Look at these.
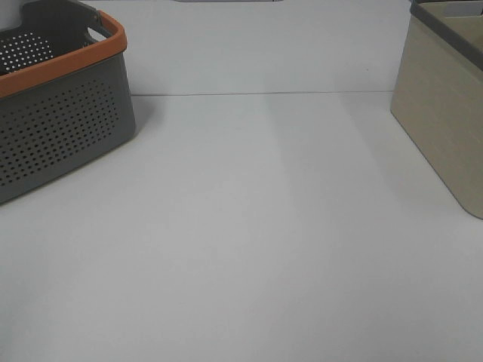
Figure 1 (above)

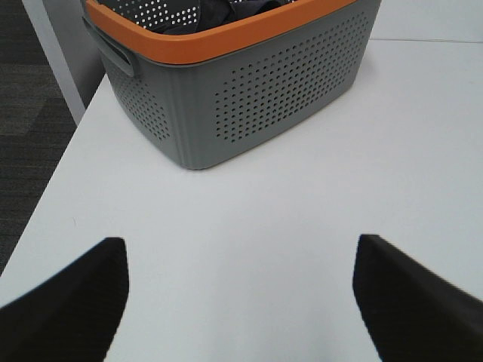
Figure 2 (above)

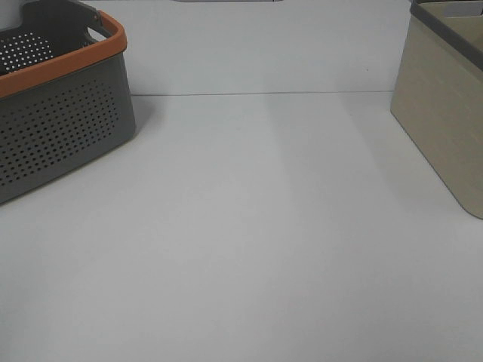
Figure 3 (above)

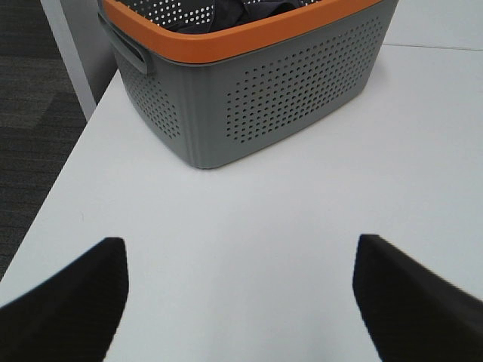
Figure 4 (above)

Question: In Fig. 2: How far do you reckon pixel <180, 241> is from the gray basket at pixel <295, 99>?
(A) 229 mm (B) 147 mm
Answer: (A)

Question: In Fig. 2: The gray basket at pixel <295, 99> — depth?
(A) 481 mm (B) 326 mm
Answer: (A)

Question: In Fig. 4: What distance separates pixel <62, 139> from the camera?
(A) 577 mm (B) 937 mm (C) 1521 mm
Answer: (C)

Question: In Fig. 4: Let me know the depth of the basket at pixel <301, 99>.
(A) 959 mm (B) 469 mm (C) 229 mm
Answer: (B)

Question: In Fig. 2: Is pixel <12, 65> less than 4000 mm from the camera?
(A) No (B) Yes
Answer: (B)

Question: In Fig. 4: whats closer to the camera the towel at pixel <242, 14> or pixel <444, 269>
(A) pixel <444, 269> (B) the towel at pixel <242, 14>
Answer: (A)

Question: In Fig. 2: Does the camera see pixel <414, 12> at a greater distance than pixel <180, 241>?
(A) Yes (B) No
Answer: (A)

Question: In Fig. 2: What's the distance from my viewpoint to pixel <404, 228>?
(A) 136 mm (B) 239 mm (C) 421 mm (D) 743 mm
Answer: (C)

